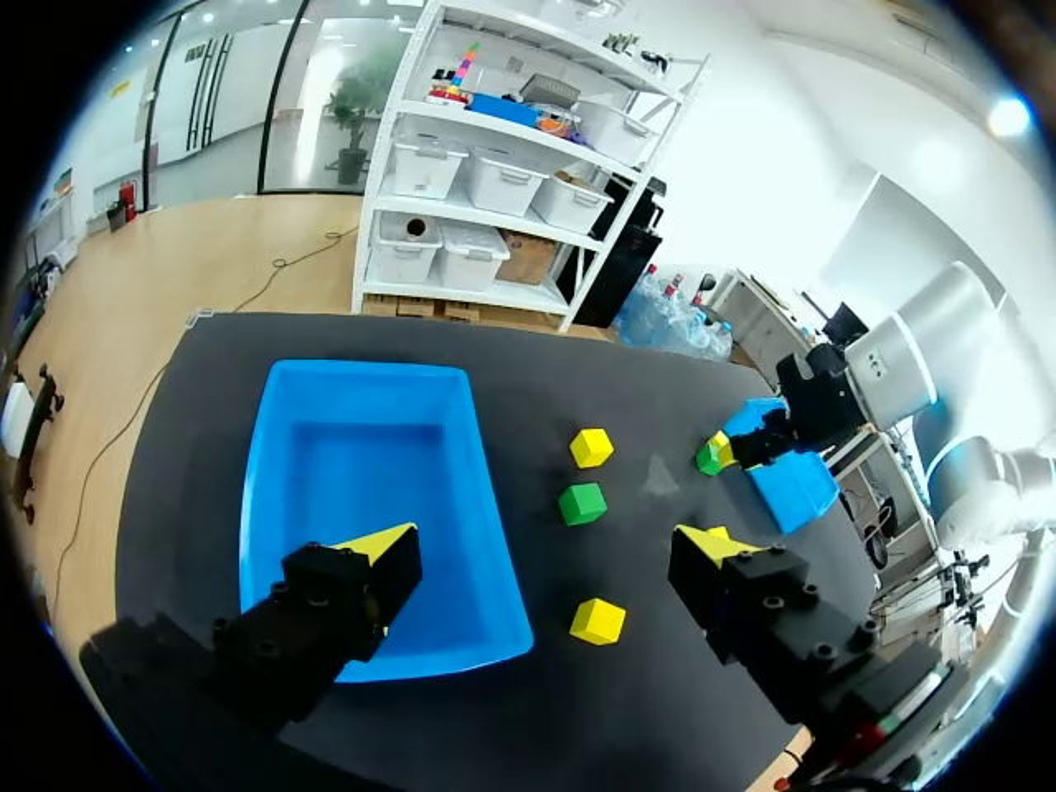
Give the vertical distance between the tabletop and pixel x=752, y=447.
roughly 10.8 centimetres
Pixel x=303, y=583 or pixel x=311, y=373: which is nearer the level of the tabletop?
pixel x=311, y=373
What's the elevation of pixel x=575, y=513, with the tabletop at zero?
roughly 2.0 centimetres
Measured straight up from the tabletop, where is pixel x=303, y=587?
roughly 18.7 centimetres
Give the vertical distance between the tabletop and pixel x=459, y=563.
roughly 0.0 centimetres
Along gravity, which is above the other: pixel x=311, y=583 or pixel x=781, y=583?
pixel x=781, y=583
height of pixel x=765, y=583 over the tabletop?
roughly 22.8 centimetres
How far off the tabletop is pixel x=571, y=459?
roughly 0.0 centimetres
